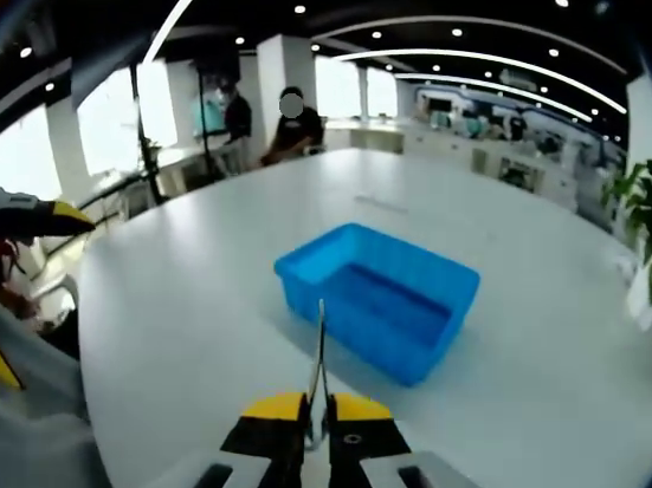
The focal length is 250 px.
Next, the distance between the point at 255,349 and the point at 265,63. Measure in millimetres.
The distance is about 3990 millimetres.
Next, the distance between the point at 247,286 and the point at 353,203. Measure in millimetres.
The distance is about 295 millimetres.
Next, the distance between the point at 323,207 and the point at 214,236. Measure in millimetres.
The distance is about 216 millimetres.
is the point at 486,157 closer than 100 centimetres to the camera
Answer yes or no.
No
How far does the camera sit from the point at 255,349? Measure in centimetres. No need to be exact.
Depth: 21 centimetres.
